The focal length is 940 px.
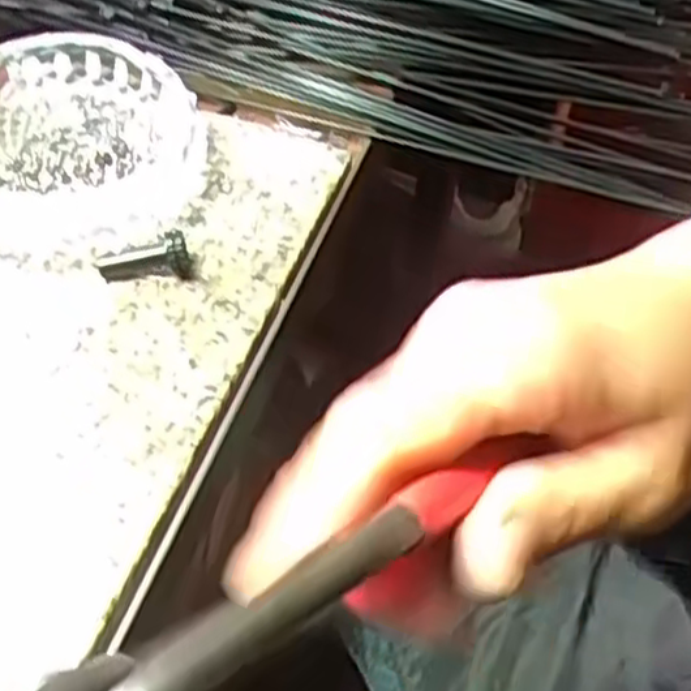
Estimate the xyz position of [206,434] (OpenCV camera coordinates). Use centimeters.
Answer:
(-5.4, 3.5, 36.0)

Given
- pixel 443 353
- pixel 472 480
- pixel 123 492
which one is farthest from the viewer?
pixel 123 492

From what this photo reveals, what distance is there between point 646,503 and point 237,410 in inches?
8.36

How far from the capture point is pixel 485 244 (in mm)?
1231

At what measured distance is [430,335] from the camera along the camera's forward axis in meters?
0.209

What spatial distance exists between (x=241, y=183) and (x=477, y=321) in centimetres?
26.2

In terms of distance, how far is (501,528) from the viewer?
0.169m

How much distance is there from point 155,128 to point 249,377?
139 millimetres

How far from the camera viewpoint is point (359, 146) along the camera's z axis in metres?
0.491

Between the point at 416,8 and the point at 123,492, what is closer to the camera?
the point at 123,492

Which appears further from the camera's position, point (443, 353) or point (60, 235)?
point (60, 235)

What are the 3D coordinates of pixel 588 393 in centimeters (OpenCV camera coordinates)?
(4.8, 0.9, 18.5)

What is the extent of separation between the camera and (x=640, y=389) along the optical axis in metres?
0.188

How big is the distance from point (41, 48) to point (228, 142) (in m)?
0.100

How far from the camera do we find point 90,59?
1.505ft

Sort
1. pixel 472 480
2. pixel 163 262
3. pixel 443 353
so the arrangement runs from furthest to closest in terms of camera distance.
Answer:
pixel 163 262, pixel 443 353, pixel 472 480

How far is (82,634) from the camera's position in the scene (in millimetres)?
305

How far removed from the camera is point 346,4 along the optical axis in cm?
51.0

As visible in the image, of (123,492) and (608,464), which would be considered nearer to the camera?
(608,464)

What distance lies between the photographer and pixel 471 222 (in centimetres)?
121.0

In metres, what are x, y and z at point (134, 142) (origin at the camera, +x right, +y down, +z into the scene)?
(-0.098, -0.094, 0.438)

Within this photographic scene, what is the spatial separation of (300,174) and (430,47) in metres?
0.112

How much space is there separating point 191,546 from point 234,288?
0.114m
